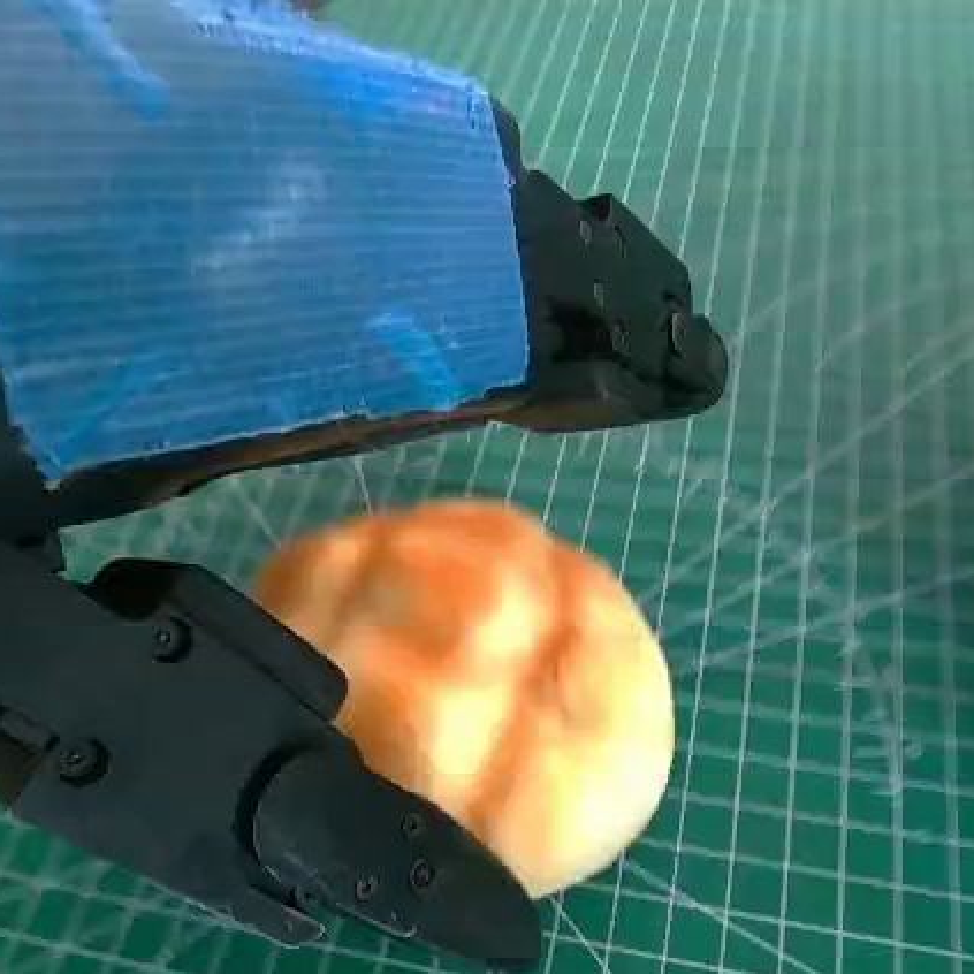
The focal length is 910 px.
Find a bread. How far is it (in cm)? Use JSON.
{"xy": [500, 657], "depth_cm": 14.0}
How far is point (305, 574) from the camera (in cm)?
14.9
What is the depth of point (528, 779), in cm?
13.7
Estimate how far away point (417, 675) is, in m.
0.136
